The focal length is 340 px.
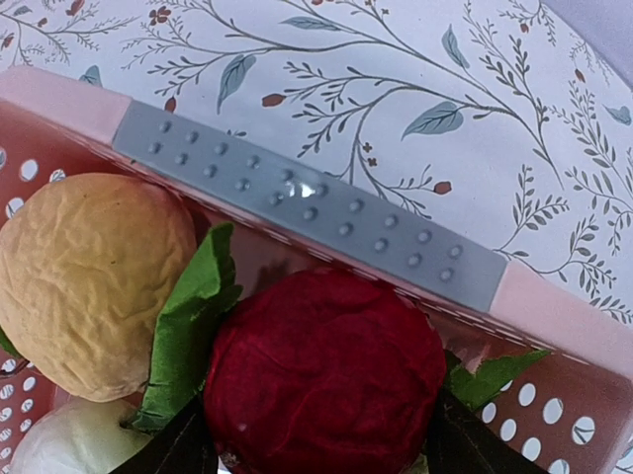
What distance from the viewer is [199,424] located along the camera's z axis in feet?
0.236

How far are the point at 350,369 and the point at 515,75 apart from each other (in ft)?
0.539

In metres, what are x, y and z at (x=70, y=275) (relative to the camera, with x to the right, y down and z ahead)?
(-0.062, 0.010, 0.069)

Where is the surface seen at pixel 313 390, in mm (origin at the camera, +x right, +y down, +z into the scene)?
(-1, 34, 69)

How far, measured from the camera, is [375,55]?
14.2 centimetres

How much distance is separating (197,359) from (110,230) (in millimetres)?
43

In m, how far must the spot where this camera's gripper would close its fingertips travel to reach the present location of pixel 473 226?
0.098

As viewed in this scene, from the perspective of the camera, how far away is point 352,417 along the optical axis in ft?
0.221

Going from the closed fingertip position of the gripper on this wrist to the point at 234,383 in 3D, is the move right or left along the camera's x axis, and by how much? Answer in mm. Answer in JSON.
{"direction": "left", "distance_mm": 21}

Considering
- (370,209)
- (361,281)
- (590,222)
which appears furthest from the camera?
(590,222)

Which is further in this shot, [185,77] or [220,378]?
[185,77]

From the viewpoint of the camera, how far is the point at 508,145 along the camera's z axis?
0.457ft

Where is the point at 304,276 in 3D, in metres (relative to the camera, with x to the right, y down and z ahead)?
(-0.004, 0.011, 0.087)

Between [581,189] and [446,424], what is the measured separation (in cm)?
14.4

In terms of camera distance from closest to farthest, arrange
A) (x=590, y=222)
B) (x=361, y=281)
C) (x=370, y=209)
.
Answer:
(x=370, y=209) < (x=361, y=281) < (x=590, y=222)

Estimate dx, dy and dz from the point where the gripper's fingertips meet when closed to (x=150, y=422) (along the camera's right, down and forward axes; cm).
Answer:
(-6.1, 1.4, 0.3)

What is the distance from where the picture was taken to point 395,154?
0.140m

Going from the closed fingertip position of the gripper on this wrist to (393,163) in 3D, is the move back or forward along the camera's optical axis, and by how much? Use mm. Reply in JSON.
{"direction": "forward", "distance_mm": 46}

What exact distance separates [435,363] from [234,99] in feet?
0.436

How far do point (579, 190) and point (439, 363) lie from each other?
0.428 ft

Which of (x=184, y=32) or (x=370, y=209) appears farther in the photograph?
(x=184, y=32)

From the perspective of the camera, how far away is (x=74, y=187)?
0.266ft

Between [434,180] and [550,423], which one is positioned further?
[434,180]

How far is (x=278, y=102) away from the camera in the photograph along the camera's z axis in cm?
14.2

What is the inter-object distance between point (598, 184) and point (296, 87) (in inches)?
6.59

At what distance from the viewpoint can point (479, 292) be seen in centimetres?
5.6

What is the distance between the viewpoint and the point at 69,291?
2.68 inches
